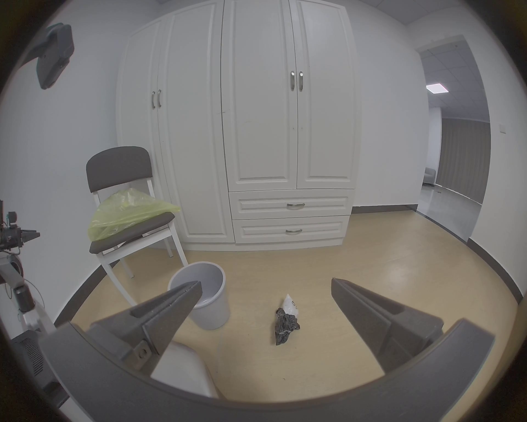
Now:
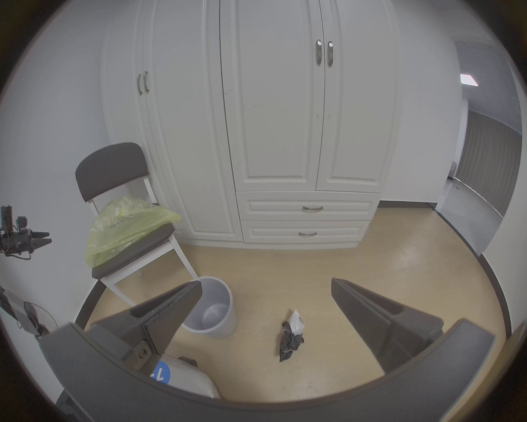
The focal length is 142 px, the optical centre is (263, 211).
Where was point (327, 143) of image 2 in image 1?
[302, 148]
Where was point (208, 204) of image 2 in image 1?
[203, 205]
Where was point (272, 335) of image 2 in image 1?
[267, 324]
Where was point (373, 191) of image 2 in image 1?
[347, 187]
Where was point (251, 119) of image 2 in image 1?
[242, 131]
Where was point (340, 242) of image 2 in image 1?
[325, 239]
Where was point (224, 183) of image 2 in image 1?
[218, 185]
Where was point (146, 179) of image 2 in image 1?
[149, 180]
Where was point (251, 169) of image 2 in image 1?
[242, 172]
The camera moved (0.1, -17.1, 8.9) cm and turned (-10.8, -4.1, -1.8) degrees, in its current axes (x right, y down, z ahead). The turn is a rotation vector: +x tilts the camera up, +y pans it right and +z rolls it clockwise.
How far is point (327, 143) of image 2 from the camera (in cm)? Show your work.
In image 1: (302, 148)
Lens distortion: too large to triangulate
Depth ≈ 54.3 cm
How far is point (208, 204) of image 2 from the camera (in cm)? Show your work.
In image 1: (203, 205)
Lens distortion: small
With the camera's turn undone = (203, 205) rotated by (10.8, 4.1, 1.8) degrees = (214, 176)
Disparity in y = 176 - 204 = -28 px
Pixels from centre = 176 - 211 = -35 px
Depth = (focal length × move down - pixels from centre × move ahead) / disparity = (142 × (-17.1) - (-35) × 8.9) / (-28) = (-2428.2 - (-311.5)) / (-28) = -2116.7 / (-28) = 75.6 cm
